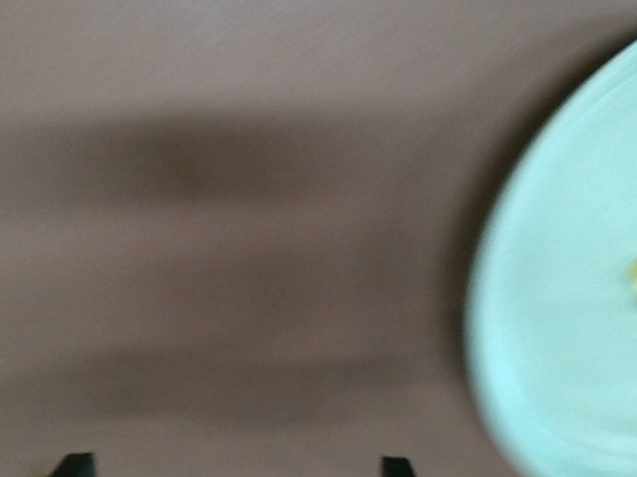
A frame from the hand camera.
Tell me the distance from the camera to the point at x=424, y=29. Answer: The z-distance from the camera to the point at x=424, y=29 is 20 centimetres.
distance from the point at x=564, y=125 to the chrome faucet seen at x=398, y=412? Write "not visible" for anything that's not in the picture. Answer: not visible
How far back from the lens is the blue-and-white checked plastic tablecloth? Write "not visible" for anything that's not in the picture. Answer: not visible
Do you see a green plate anywhere? Answer yes or no. Answer: yes
